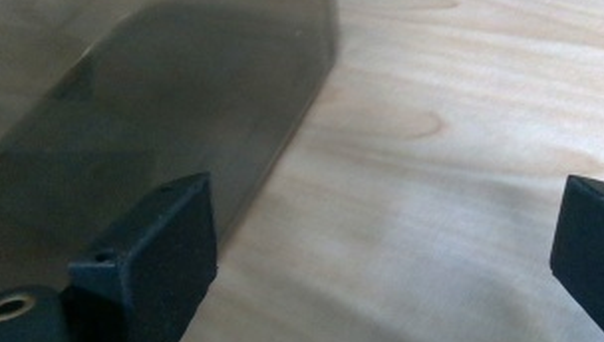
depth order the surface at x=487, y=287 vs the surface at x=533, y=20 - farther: the surface at x=533, y=20
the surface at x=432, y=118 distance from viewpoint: 148 mm
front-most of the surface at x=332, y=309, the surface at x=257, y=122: the surface at x=332, y=309
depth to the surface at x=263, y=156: 158 mm
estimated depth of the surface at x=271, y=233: 140 mm
